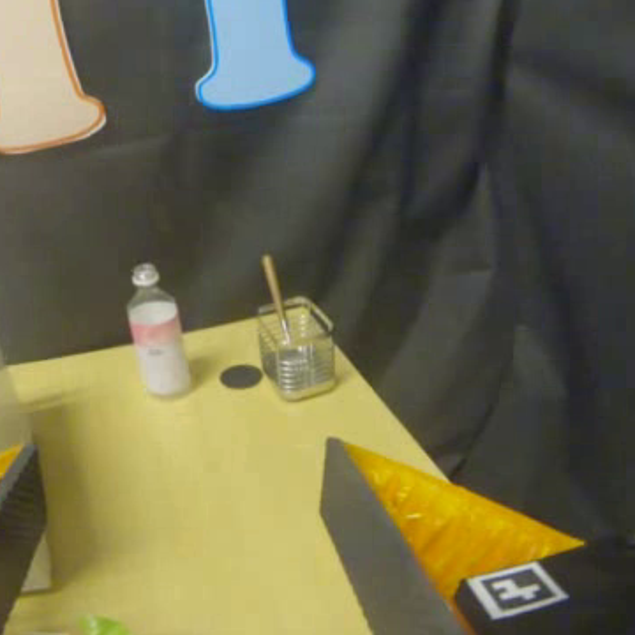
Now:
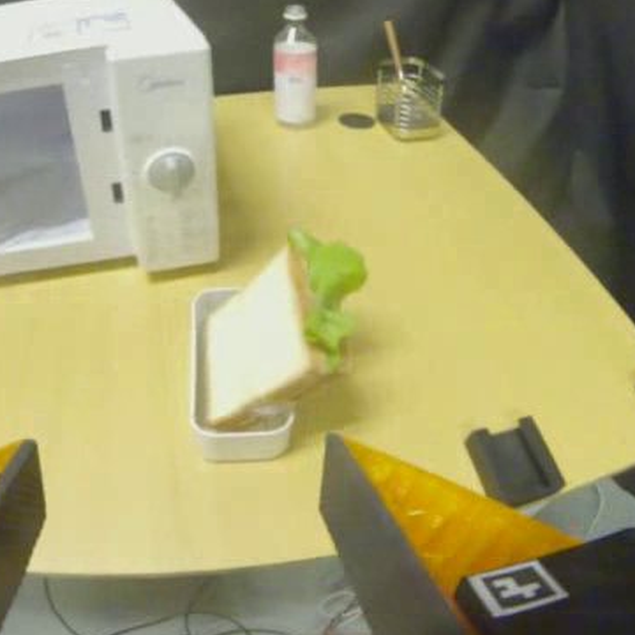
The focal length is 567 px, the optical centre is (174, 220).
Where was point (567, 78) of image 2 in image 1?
[499, 254]
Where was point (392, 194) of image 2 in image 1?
[270, 486]
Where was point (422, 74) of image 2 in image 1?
[308, 317]
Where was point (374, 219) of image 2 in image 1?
[245, 526]
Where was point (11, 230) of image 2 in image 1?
out of view
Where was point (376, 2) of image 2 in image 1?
[253, 229]
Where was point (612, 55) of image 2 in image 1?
[550, 222]
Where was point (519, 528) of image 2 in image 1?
on the gripper
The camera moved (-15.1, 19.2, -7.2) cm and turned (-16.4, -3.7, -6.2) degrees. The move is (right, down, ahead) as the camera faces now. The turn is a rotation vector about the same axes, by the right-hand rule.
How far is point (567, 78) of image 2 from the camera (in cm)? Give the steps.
In image 1: (499, 254)
Lens distortion: too large to triangulate
Estimated depth ~ 82.2 cm
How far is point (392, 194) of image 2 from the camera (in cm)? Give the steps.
In image 1: (270, 486)
Lens distortion: too large to triangulate
Estimated depth ~ 63.0 cm
